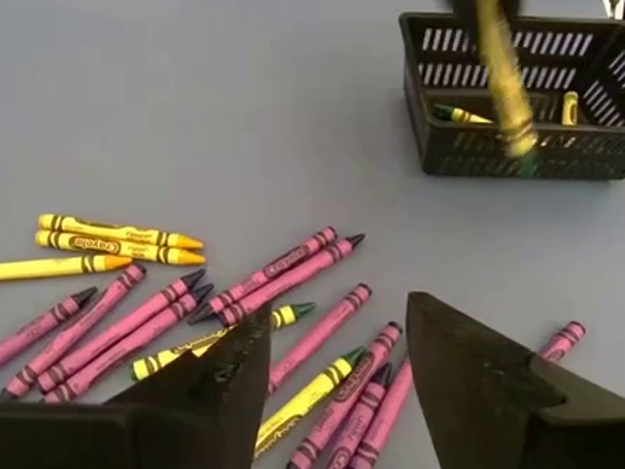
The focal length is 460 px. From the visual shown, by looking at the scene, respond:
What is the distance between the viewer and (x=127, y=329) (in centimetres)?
21.4

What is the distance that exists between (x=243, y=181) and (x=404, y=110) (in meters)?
0.130

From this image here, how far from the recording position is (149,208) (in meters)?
0.262

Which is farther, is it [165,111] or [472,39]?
[165,111]

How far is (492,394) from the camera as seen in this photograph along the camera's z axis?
0.223 feet

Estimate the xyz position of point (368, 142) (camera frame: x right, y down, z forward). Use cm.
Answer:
(3.7, -6.1, 30.7)

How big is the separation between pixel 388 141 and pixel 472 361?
251 millimetres

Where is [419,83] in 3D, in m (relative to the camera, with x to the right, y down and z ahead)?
(0.061, -0.086, 0.265)

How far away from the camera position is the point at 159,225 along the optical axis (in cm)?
25.6

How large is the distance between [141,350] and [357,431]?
0.346 ft

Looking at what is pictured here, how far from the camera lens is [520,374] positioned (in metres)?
0.068

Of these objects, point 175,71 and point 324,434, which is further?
point 175,71

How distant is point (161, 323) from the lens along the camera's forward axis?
0.216m

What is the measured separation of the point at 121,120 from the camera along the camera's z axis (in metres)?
0.304

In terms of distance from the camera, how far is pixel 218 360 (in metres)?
0.070

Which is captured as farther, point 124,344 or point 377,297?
point 377,297

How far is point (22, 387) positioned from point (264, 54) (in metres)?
0.280

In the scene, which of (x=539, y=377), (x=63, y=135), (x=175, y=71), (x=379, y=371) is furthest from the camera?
(x=175, y=71)

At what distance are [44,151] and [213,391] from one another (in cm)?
28.3

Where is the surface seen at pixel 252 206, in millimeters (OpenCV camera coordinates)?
(-36, -16, 269)

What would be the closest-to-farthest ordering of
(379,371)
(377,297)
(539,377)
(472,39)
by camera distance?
(539,377) → (472,39) → (379,371) → (377,297)

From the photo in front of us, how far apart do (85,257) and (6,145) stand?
0.117m

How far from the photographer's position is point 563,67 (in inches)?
13.23
